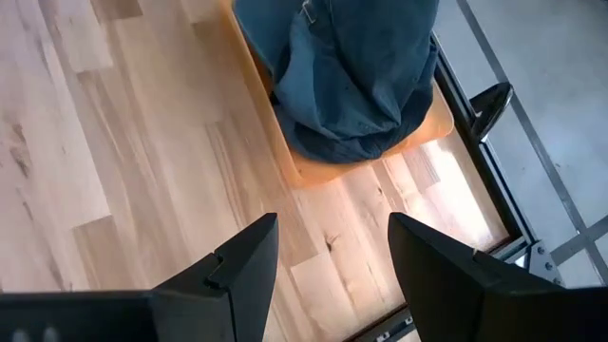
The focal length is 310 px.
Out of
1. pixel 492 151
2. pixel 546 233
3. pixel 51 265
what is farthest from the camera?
pixel 546 233

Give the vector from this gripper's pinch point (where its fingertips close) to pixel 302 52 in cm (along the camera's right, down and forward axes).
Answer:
(-1.7, -13.1, 18.2)

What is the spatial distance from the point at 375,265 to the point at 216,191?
186 mm

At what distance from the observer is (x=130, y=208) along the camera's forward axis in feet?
0.93

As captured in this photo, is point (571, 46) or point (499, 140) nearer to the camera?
point (499, 140)

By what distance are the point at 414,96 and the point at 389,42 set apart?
0.08m

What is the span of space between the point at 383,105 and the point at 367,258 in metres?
0.16

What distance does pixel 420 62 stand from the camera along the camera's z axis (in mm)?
298

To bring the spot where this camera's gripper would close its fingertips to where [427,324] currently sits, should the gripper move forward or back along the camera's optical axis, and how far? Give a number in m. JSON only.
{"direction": "back", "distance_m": 0.030}

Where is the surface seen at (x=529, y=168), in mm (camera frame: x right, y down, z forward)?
(1125, -14, 1564)

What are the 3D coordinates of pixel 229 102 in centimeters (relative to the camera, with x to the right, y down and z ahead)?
(-8.8, -7.5, 33.5)

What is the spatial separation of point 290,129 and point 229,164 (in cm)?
7.3

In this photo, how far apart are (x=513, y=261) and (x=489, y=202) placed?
0.244ft

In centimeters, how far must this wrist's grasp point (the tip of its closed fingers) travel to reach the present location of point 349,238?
23.3

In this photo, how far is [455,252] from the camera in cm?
7.3

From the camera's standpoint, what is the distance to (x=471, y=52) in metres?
1.67

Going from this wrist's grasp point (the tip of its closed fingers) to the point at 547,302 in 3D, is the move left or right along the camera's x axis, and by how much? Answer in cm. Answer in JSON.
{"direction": "right", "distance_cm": 2.4}

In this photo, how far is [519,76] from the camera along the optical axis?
1719mm

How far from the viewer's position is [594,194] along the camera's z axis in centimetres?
163.9

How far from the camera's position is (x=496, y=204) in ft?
1.28

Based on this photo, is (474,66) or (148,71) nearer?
(148,71)

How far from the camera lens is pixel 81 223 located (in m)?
0.27

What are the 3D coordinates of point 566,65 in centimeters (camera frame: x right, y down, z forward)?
(156.1, -64.7, 185.4)

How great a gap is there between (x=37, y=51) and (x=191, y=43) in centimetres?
14.1

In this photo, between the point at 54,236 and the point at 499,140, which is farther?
the point at 499,140

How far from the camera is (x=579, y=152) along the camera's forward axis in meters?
1.69

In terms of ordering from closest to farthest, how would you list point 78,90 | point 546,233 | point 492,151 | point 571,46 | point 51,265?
1. point 51,265
2. point 78,90
3. point 492,151
4. point 546,233
5. point 571,46
